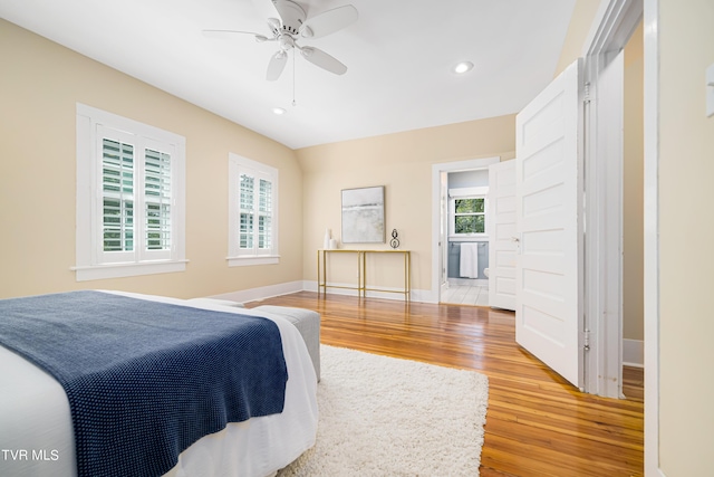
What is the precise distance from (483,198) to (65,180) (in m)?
6.84

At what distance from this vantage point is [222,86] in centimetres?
329

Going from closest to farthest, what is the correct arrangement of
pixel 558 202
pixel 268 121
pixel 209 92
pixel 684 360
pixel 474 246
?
1. pixel 684 360
2. pixel 558 202
3. pixel 209 92
4. pixel 268 121
5. pixel 474 246

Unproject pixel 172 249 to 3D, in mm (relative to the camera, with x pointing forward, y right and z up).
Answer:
(3523, -2258, -136)

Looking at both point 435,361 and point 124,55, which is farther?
point 124,55

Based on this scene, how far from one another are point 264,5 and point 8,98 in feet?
7.42

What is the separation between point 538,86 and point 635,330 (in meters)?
2.59

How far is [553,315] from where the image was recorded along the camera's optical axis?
81.4 inches

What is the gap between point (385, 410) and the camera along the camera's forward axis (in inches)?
63.0

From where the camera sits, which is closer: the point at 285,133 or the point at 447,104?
the point at 447,104

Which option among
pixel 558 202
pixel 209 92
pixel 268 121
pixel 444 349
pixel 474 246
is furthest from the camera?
pixel 474 246

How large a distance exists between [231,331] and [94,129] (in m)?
3.07

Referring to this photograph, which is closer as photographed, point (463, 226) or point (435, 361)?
point (435, 361)

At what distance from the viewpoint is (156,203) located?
3.36 meters

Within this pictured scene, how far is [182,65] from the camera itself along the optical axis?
114 inches

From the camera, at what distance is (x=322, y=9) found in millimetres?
2184

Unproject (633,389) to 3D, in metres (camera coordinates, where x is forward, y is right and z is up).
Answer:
(1.86, 1.78, -0.97)

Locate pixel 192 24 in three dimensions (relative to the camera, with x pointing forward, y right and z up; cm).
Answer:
(232, -133, 173)

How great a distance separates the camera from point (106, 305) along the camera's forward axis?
146cm

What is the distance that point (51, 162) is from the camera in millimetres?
2543

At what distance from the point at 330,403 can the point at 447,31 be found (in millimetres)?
2893

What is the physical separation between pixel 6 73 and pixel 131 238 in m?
1.60

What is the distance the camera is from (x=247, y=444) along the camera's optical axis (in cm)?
102
